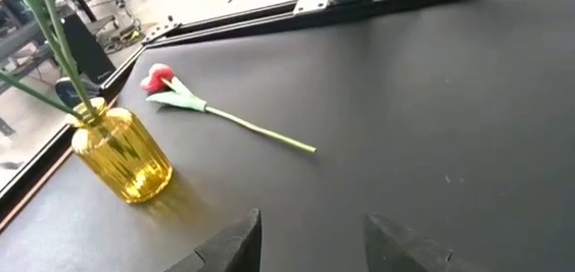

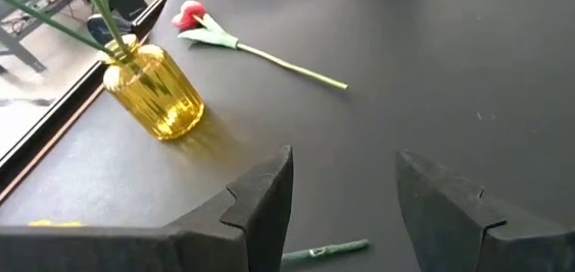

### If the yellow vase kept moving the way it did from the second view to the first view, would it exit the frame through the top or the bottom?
the bottom

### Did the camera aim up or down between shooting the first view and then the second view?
down

